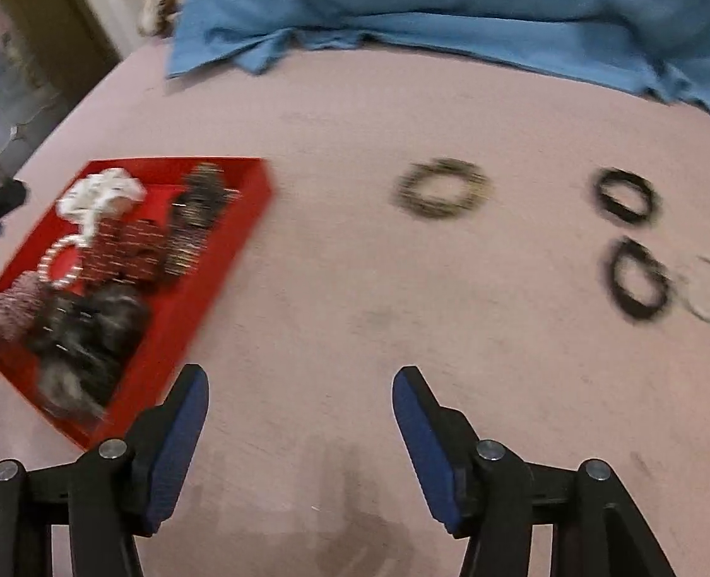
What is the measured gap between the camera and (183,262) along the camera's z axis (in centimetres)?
23.4

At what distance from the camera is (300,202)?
29.0 cm

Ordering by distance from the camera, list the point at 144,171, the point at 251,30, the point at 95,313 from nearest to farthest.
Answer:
the point at 95,313
the point at 144,171
the point at 251,30

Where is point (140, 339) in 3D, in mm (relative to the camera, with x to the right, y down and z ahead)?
(-130, 33, 209)

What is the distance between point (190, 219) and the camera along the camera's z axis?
22.8cm

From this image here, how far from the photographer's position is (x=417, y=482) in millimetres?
172

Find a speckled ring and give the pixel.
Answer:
(442,189)

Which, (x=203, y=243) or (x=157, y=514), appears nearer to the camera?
(x=157, y=514)

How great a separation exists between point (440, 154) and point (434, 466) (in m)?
0.264

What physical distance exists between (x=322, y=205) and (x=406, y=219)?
6.4cm

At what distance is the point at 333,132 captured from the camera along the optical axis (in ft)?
1.097

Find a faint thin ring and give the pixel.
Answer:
(707, 287)

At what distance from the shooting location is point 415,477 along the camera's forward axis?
173 mm

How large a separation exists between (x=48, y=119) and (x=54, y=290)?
35.18 inches

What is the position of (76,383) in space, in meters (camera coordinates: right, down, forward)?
(-0.164, 0.060, 0.184)

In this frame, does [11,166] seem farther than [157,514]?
Yes

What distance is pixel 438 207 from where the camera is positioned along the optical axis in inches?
10.24

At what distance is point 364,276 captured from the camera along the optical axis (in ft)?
0.802

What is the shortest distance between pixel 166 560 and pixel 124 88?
700mm

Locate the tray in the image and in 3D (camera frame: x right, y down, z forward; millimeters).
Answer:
(206, 265), at (-93, -14, 230)
